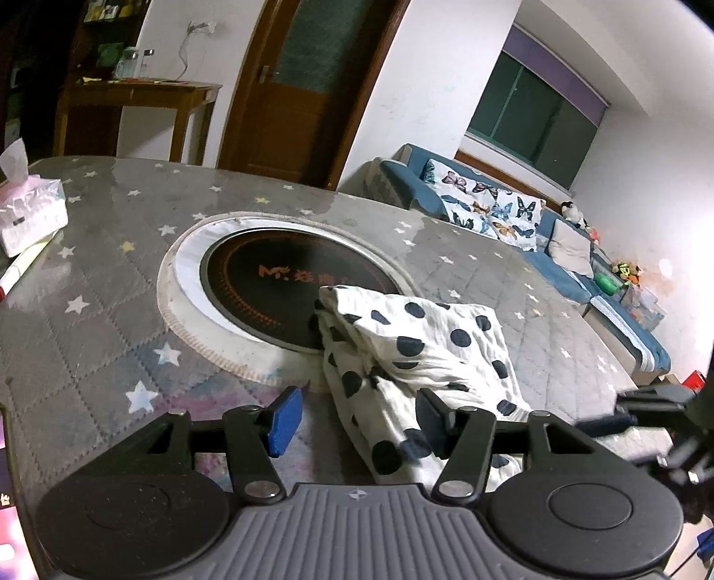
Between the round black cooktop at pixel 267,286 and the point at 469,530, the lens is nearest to the point at 469,530.
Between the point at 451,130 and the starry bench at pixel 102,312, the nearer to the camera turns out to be the starry bench at pixel 102,312.
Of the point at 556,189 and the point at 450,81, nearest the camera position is the point at 450,81.
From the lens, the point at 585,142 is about 9.4 ft away.
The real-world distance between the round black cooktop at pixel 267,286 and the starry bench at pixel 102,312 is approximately 0.6 ft.
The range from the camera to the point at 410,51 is 5.5 ft.
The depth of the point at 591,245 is 8.6 ft.
